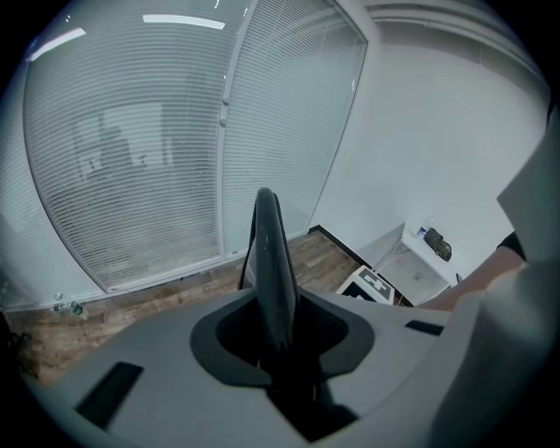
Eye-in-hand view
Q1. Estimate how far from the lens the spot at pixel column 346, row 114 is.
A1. 98.0 cm

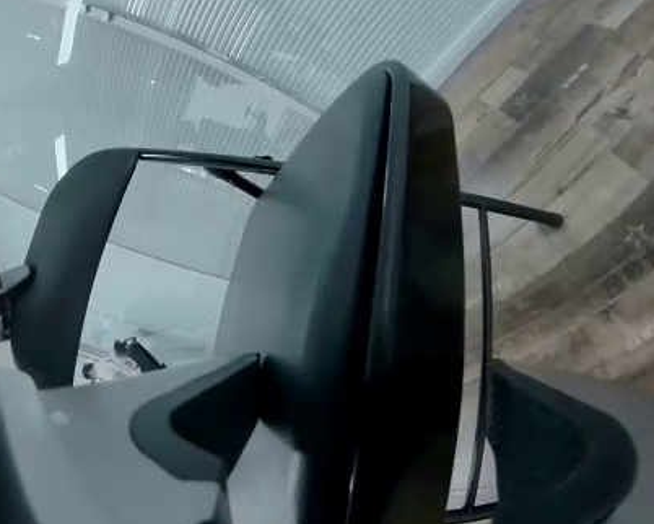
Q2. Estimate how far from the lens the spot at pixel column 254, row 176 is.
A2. 99.4 cm

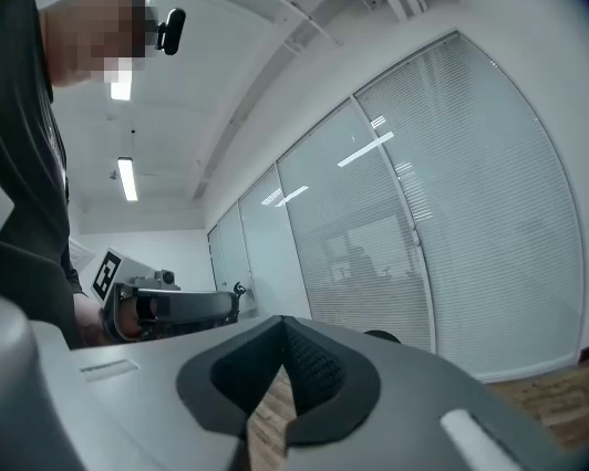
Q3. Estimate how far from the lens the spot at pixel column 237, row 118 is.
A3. 237.0 cm

